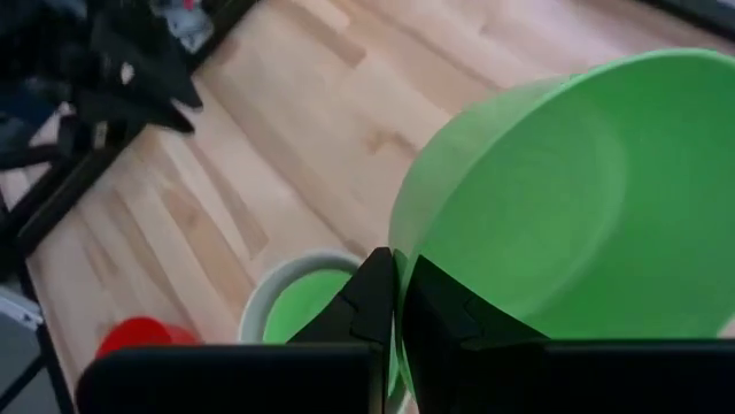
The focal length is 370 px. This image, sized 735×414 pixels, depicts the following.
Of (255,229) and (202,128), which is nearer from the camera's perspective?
(255,229)

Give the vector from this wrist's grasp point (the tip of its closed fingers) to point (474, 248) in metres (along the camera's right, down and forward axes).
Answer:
(0.028, -0.004, 0.023)

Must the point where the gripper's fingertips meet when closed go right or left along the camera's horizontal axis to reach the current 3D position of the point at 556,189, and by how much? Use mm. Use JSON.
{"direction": "right", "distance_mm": 56}

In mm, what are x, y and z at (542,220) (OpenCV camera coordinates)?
(63, 5, 134)

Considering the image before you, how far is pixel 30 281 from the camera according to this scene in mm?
529

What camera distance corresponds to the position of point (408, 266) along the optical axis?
8.3cm

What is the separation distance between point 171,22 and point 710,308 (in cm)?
57.2

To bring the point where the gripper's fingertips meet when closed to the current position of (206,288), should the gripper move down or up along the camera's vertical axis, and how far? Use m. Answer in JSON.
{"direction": "down", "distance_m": 0.074}

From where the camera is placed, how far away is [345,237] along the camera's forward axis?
1.243ft

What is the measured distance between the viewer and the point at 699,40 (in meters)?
0.312

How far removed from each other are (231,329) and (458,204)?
0.348 m

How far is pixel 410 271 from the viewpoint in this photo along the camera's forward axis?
8.4 cm

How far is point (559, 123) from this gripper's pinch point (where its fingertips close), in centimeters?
6.9

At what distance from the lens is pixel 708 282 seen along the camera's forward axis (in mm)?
114

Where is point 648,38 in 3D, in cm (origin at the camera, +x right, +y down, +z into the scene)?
(24.8, -14.8, 32.7)

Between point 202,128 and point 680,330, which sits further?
point 202,128

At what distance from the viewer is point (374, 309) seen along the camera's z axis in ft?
0.225

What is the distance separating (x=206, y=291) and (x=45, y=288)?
28.2cm

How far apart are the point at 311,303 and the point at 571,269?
0.714ft

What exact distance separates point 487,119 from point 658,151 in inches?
2.76

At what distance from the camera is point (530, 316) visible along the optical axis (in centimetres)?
14.4

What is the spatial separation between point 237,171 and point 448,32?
287 mm

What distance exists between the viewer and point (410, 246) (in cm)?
8.6

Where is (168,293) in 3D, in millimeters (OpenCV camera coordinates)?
(-234, 103, 439)

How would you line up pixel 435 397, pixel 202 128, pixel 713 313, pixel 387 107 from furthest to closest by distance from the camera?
1. pixel 202 128
2. pixel 387 107
3. pixel 713 313
4. pixel 435 397

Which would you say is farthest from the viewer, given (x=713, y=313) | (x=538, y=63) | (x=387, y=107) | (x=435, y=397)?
(x=387, y=107)

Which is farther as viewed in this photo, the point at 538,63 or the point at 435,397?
the point at 538,63
